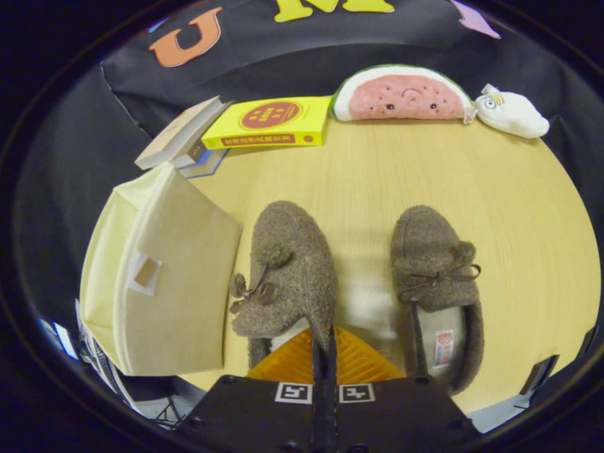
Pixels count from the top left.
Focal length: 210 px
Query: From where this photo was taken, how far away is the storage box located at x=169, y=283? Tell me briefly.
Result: I'd say 18.6 cm.
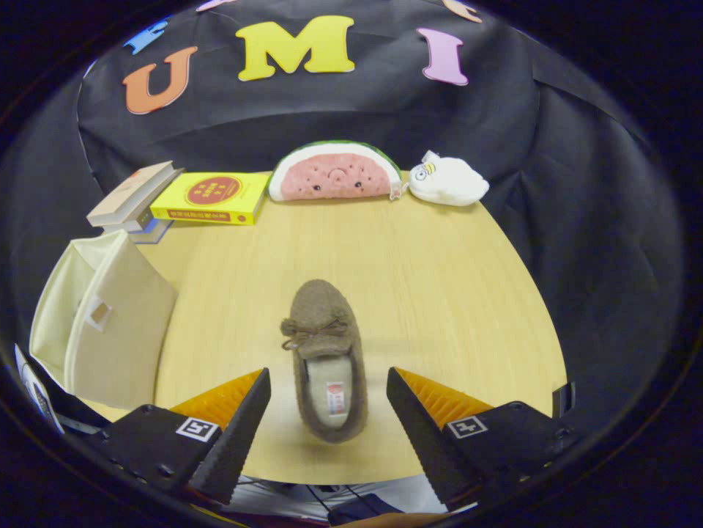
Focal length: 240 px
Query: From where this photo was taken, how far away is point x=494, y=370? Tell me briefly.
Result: I'd say 26.9 cm.
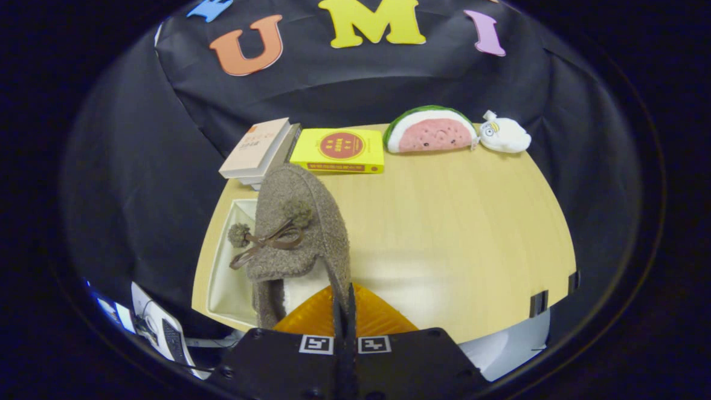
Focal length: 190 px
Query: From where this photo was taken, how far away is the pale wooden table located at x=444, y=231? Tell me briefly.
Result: I'd say 41.2 cm.
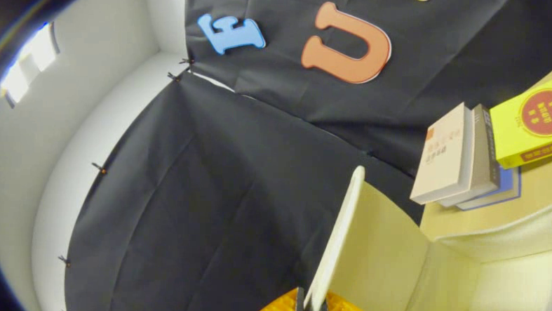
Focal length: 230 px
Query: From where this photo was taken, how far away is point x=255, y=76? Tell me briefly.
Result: I'd say 114.2 cm.
